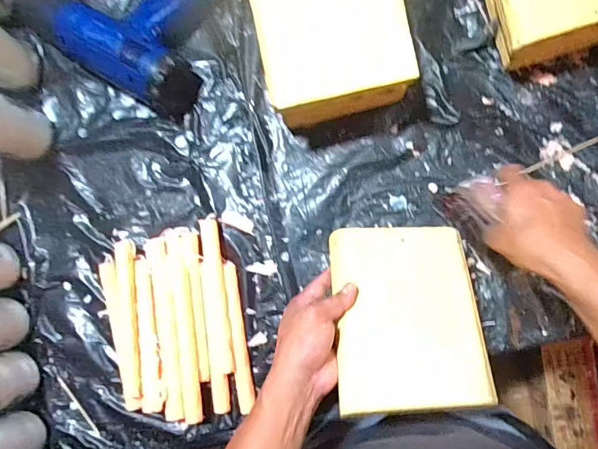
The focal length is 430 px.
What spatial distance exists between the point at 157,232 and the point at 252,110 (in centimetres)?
20.4

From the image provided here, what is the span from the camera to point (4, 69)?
591 mm

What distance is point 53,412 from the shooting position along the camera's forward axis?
58.8 cm

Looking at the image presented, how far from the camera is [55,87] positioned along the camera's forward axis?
2.089ft

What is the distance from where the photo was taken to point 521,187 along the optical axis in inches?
16.48

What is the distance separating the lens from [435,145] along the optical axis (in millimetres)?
570

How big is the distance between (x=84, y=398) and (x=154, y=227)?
241mm

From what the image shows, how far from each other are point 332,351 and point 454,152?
314mm

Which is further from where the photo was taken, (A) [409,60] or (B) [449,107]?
(B) [449,107]

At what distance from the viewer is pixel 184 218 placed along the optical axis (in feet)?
1.966

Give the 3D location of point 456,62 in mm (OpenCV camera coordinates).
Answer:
(212, -214, 573)

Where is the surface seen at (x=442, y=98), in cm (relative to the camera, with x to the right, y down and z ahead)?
(19.2, -16.5, 56.8)

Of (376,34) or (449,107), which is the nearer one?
(376,34)

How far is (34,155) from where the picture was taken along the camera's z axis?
61.9cm

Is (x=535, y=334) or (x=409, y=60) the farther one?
(x=535, y=334)

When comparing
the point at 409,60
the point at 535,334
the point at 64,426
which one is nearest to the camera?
the point at 409,60

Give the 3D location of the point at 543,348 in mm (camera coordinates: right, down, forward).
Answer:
(535, 270, 869)

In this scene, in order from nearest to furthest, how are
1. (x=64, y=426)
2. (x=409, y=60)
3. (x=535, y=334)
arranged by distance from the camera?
(x=409, y=60)
(x=535, y=334)
(x=64, y=426)

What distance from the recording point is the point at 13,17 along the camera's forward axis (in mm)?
620

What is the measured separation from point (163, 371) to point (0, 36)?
44.3cm

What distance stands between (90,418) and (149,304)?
174mm

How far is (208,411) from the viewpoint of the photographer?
21.91 inches

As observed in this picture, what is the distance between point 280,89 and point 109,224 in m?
0.294
